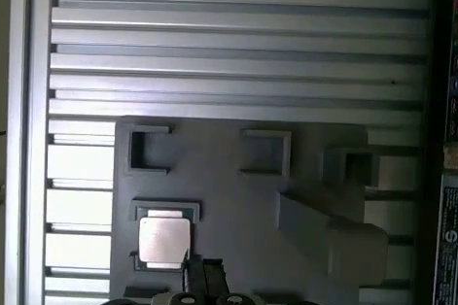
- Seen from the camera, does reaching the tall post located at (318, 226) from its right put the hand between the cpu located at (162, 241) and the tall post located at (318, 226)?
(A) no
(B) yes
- (A)
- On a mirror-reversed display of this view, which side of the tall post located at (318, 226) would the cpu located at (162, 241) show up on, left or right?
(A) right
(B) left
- (A)
